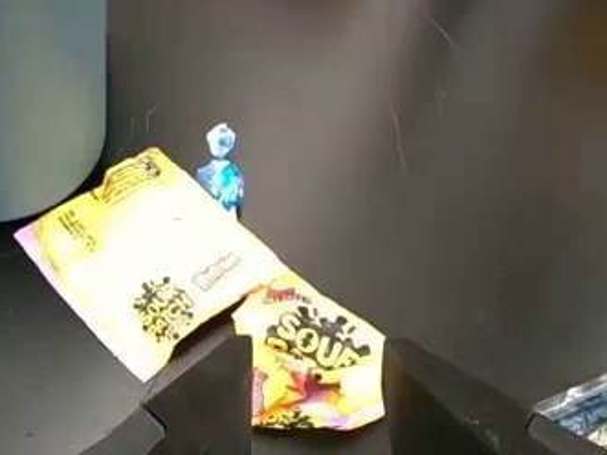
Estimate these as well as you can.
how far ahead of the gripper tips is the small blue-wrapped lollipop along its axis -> The approach depth from the fingertips to the small blue-wrapped lollipop is about 157 millimeters.
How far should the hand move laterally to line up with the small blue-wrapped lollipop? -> Seen from the wrist camera, the small blue-wrapped lollipop is offset from the fingertips by 29 millimeters left.
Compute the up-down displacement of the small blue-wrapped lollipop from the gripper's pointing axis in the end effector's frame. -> Aligning the fingers with the small blue-wrapped lollipop, as seen in the wrist camera, takes a vertical move of 4 millimeters up.
